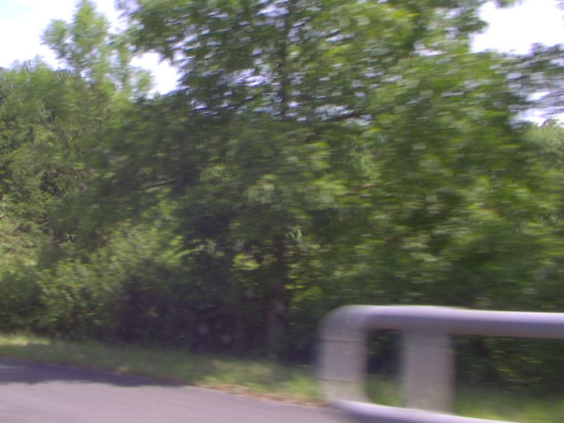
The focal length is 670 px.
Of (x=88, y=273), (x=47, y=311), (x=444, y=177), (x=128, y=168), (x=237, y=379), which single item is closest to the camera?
(x=237, y=379)

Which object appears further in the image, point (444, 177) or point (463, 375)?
point (444, 177)

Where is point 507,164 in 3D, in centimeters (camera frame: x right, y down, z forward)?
(213, -41, 688)

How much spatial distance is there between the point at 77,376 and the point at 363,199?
4602 mm

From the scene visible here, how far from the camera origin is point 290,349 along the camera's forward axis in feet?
28.7

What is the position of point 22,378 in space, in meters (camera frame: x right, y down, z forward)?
(-3.11, 1.92, 7.56)

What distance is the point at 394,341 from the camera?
312 inches

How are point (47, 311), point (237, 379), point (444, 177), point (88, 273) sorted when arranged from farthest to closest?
point (47, 311) > point (88, 273) > point (444, 177) > point (237, 379)

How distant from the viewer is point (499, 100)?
7539 millimetres

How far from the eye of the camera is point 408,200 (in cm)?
903

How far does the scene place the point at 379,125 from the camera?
8.19 m

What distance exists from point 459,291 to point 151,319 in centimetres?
532

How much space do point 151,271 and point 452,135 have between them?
20.0 ft

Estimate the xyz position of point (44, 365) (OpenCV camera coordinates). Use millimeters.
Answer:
(-3166, 1972, 8466)

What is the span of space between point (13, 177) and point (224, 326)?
31042 millimetres

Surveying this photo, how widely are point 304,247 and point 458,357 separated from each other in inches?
180

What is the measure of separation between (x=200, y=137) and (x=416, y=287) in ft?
9.74

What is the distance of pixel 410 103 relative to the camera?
6974 mm

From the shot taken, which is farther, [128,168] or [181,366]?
[128,168]

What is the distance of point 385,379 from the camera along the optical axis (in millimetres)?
7848

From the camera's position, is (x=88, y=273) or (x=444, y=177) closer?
(x=444, y=177)

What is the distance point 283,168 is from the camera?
24.5 feet

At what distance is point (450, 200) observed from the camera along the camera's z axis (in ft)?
27.9
